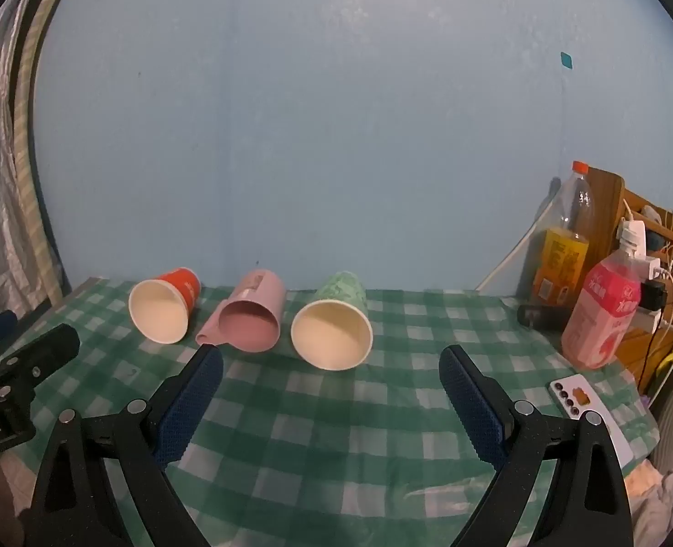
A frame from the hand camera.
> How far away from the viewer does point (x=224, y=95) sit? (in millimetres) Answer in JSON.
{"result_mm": 328}
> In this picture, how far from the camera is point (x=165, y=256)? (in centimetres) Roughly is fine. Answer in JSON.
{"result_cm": 44}
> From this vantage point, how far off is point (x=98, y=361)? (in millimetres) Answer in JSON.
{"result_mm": 251}
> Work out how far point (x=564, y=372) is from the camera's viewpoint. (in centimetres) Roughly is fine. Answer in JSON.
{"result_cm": 27}
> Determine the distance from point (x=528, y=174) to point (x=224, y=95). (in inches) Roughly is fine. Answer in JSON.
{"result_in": 19}
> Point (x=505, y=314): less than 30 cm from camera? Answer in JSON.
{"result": false}
